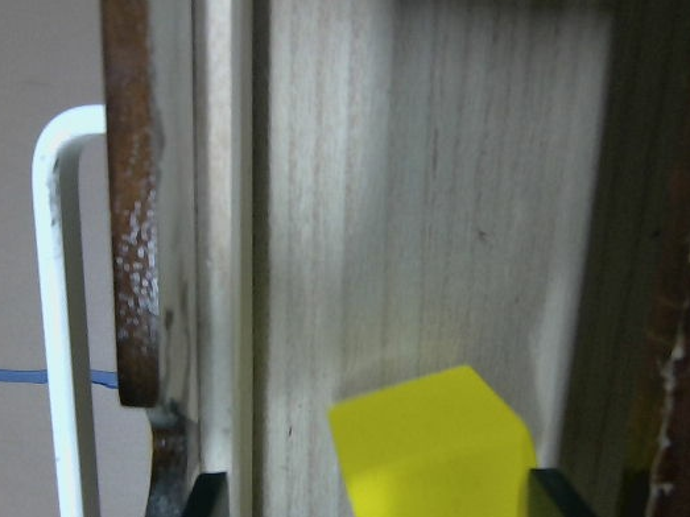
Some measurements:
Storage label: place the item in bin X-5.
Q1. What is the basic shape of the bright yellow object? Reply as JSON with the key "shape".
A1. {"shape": "block"}

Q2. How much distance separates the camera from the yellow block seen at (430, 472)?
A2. 6.6 in

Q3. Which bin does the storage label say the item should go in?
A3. The item should go in bin X-5.

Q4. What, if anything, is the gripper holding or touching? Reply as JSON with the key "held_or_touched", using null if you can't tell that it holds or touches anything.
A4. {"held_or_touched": null}

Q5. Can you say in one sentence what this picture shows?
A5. A yellow block sits inside an open wooden drawer with a white handle, with dark gripper tips at the bottom edge of the view.

